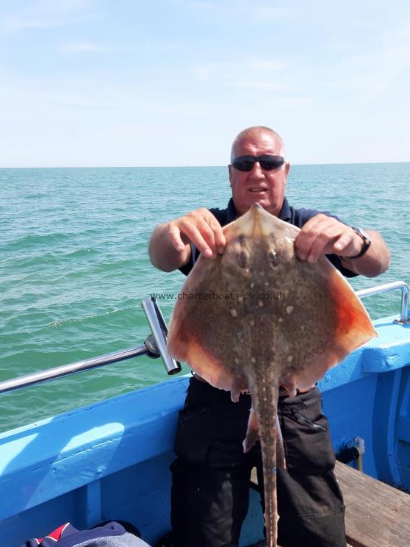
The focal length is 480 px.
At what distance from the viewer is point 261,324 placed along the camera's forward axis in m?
2.01

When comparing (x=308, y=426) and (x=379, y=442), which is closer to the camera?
(x=308, y=426)

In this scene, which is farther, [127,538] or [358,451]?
[358,451]

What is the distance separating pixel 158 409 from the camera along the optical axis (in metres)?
2.87

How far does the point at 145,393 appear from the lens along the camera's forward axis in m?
3.07

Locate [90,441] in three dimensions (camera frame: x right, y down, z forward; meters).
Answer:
(-0.61, 0.89, 2.55)

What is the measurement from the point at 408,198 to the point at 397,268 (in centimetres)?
2618

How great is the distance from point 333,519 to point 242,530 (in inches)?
42.3

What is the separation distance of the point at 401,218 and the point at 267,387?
2724cm

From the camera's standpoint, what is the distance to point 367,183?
62334 mm

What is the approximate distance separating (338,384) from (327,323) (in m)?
1.79

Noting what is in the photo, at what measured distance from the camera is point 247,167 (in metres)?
2.80

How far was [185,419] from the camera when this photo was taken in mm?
2678

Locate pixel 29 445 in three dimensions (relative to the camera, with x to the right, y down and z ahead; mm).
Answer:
(-919, 901, 2514)

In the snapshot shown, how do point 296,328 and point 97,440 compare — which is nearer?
point 296,328

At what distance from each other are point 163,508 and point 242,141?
2.41 meters

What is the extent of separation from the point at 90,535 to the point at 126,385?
7275 mm

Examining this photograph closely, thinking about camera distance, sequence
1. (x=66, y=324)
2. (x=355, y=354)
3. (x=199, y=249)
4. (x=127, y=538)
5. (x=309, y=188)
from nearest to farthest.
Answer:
(x=199, y=249)
(x=127, y=538)
(x=355, y=354)
(x=66, y=324)
(x=309, y=188)

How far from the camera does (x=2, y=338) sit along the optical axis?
1105 centimetres

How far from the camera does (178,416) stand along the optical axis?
2824 mm

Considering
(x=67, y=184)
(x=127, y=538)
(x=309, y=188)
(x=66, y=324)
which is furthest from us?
(x=67, y=184)

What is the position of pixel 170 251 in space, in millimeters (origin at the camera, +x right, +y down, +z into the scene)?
(-173, -113, 2473)

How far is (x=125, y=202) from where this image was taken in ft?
119
